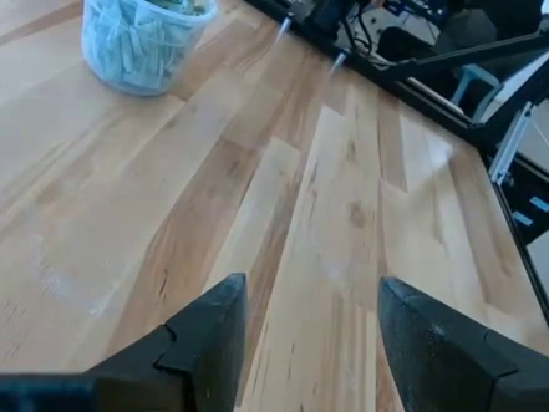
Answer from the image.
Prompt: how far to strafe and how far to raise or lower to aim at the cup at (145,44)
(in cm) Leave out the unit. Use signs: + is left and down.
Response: +11.8, -8.4

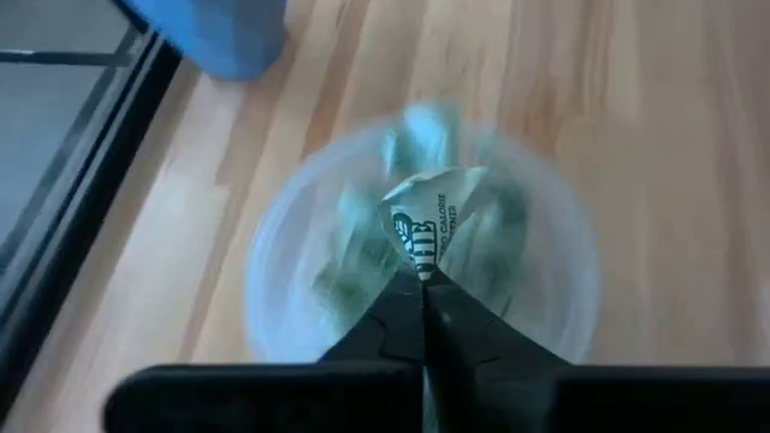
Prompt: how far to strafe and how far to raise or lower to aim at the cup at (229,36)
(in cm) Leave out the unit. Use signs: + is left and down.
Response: +11.2, -8.2

